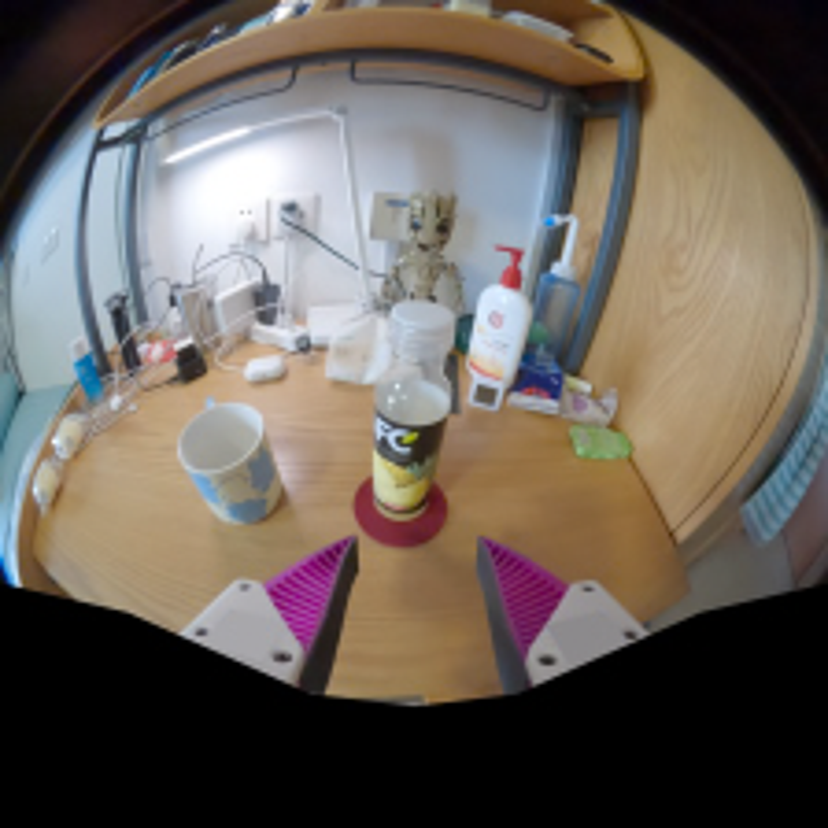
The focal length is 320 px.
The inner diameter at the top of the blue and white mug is 0.075m.
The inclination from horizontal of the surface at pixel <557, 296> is 87°.
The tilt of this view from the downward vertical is 49°.
